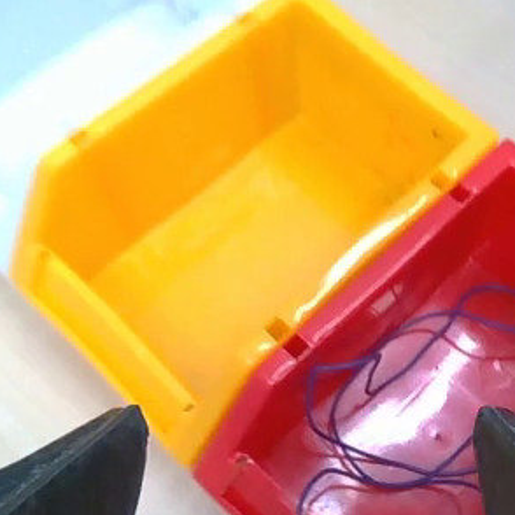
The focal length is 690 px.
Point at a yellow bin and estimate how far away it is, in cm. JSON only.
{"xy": [197, 221], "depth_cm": 34.1}
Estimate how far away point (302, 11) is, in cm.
29.4
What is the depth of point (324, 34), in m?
0.29
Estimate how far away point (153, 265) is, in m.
0.33
